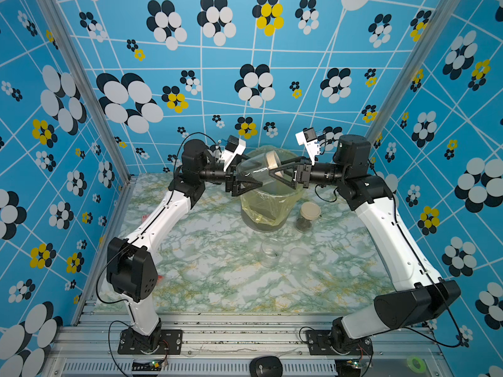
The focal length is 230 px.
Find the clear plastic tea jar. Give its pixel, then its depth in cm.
(271, 248), 96.1 cm
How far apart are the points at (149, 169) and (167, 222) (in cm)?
77.8
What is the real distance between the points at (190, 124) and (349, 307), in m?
0.960
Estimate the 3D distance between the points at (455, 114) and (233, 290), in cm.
90.0
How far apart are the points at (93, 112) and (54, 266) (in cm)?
60.5
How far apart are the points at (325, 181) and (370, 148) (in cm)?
12.1
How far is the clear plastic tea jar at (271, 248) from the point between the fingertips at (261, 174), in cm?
42.2
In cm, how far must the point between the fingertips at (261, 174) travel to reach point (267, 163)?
5.8
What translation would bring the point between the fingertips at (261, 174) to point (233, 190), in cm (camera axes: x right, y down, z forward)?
-8.2, 4.5, -3.5
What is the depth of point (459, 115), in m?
0.678
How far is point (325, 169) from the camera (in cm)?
57.9
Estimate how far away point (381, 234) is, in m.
0.467
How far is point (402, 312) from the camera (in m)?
0.422
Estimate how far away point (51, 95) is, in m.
0.745
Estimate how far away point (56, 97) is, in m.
0.757
